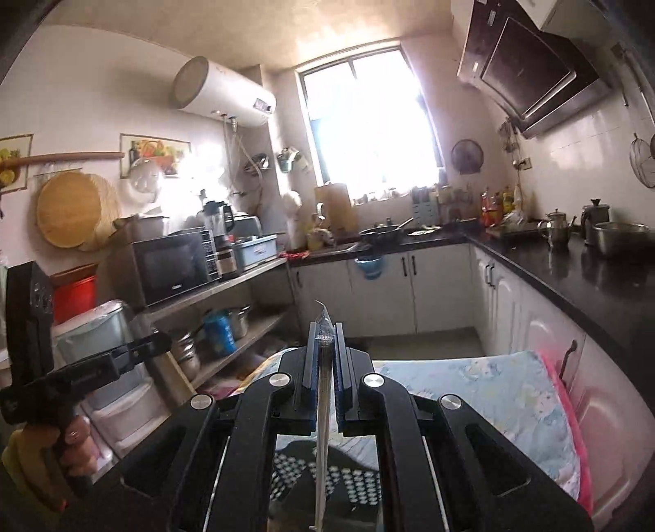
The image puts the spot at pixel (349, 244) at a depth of 2.0 m.
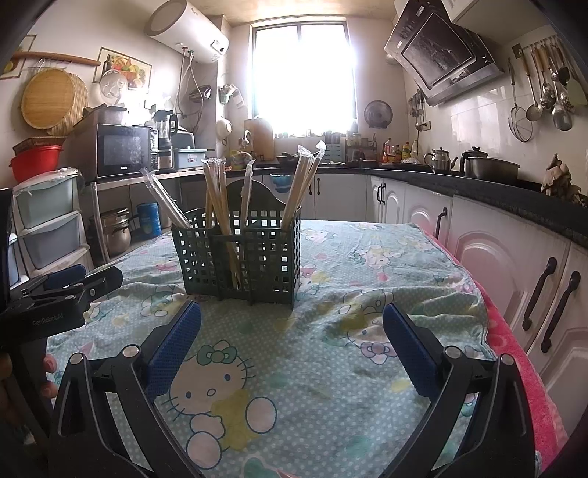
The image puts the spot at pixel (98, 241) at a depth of 0.7 m.
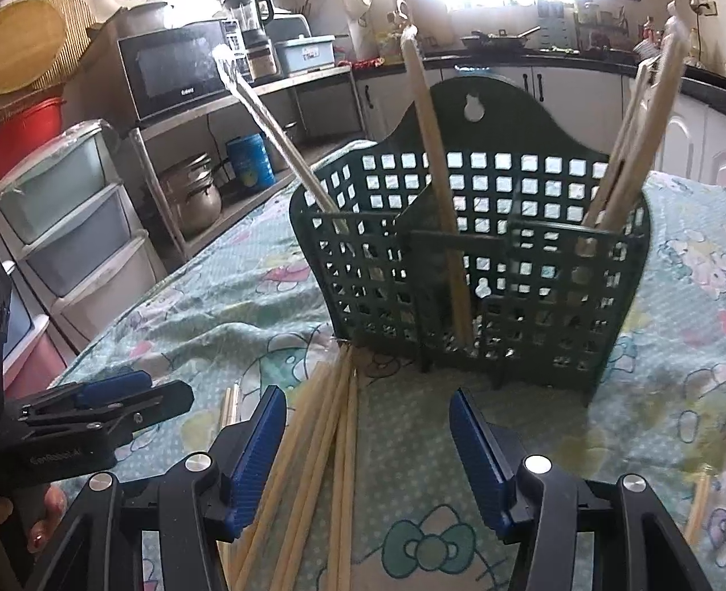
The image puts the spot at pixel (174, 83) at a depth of 0.7 m.
